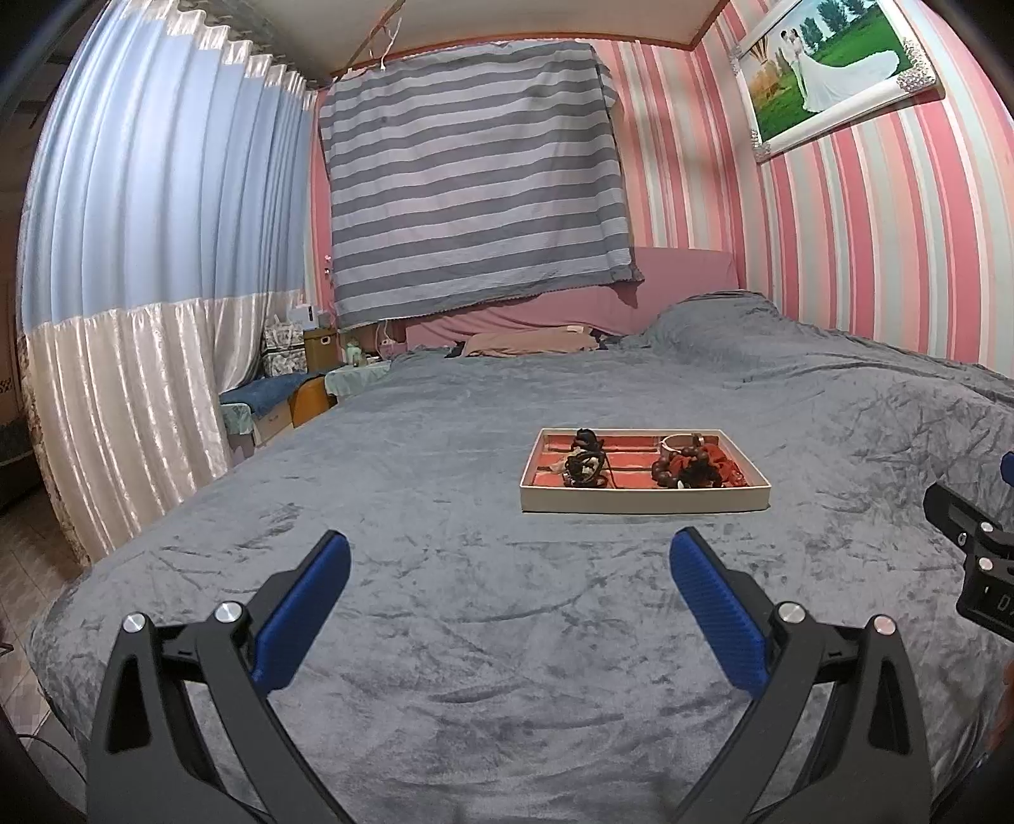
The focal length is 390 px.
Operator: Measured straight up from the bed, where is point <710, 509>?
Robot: 0.0 cm
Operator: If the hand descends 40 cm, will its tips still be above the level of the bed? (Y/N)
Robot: N
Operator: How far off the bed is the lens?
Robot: 25.8 cm
